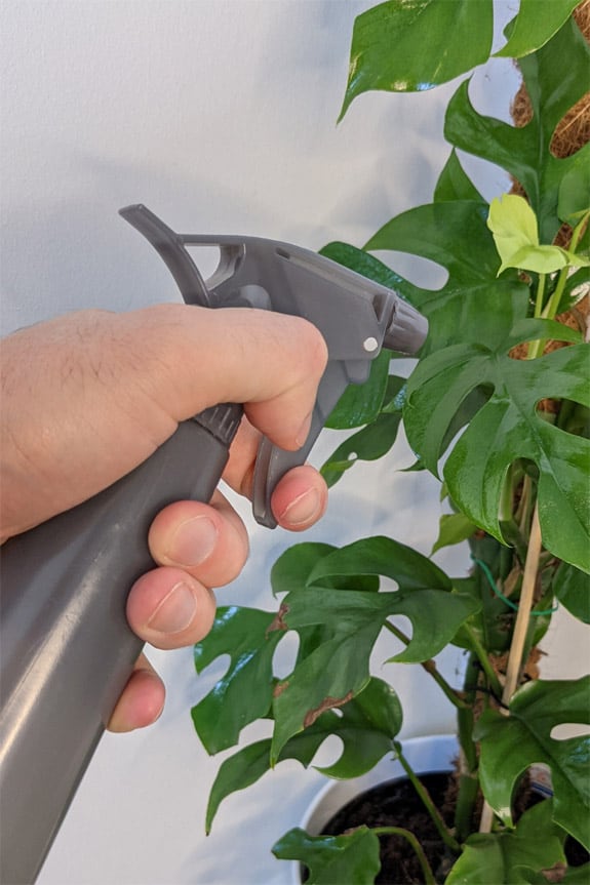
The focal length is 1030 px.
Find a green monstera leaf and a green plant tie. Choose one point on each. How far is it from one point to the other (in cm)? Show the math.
Green monstera leaf: pixel (360, 626), depth ≈ 45.0 cm
Green plant tie: pixel (501, 594), depth ≈ 51.6 cm
Offset in the image plane ≈ 7.4 cm
Depth offset = 51.6 − 45.0 = 6.6 cm
Straight-line distance = √(offset in the image plane² + depth offset²) = √(7.4² + 6.6²) = 9.9 cm
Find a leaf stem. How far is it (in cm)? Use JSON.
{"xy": [427, 802], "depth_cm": 55.4}
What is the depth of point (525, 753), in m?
0.45
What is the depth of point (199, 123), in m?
0.46
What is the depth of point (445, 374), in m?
0.41
